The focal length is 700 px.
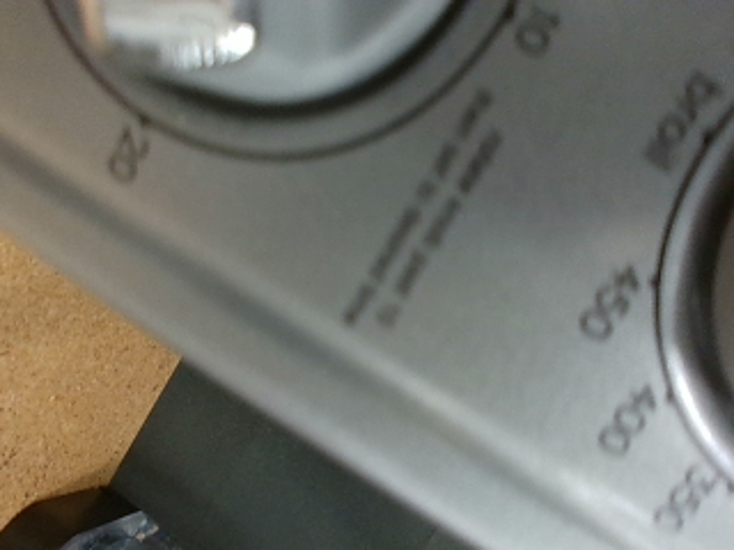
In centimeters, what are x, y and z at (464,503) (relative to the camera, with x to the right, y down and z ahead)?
(0.8, 2.0, 6.1)

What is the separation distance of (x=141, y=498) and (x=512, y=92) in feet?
1.592

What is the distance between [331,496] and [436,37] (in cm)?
42.2

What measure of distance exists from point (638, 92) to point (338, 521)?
1.413 ft

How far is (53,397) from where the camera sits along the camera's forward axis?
335 mm

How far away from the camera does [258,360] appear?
0.062 m

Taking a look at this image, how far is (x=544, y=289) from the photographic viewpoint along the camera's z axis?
57mm

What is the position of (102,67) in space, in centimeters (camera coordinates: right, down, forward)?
(-2.3, -1.7, 6.0)

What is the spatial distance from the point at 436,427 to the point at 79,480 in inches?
16.68

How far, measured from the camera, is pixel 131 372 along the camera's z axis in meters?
0.396

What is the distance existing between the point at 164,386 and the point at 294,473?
101 millimetres

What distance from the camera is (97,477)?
0.449 m

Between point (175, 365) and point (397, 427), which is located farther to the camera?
point (175, 365)

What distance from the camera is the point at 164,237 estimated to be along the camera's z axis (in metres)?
0.061

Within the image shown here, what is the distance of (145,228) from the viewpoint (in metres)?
0.061

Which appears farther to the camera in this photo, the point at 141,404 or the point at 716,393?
the point at 141,404

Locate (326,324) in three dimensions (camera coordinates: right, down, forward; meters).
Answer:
(-0.004, 0.005, 0.060)

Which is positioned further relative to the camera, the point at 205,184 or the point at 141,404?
the point at 141,404

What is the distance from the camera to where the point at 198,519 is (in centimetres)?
47.0

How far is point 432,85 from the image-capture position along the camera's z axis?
0.183ft
